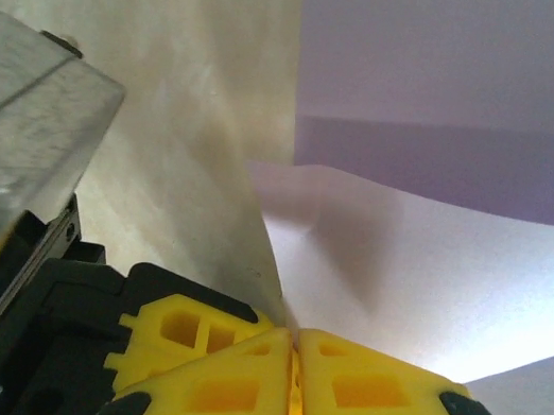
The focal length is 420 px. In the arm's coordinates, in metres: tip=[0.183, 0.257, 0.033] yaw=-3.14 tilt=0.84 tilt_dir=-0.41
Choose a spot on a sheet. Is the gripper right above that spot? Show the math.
Sheet: pixel (432, 261)
Where the gripper would land: (361, 315)
Offset right in the picture ~ 0.019 m
Offset up in the picture ~ 0.019 m
Picture right, in the arm's axes = (cos(yaw), sin(yaw)) = (cos(-3.14), sin(-3.14)) = (-1.000, -0.002)
Picture up, in the arm's axes = (-sin(yaw), cos(yaw)) = (0.002, -1.000)
Move = offset right * picture right + offset up * picture up = 0.019 * (-1.000, -0.002) + 0.019 * (0.002, -1.000) = (-0.019, -0.019) m
Target = tip + move = (0.183, 0.257) + (-0.019, -0.019) = (0.164, 0.238) m
Distance to move = sqrt((-0.019)**2 + (-0.019)**2) = 0.027 m
Lined up (within 0.02 m)? 0.027 >= 0.02, so no
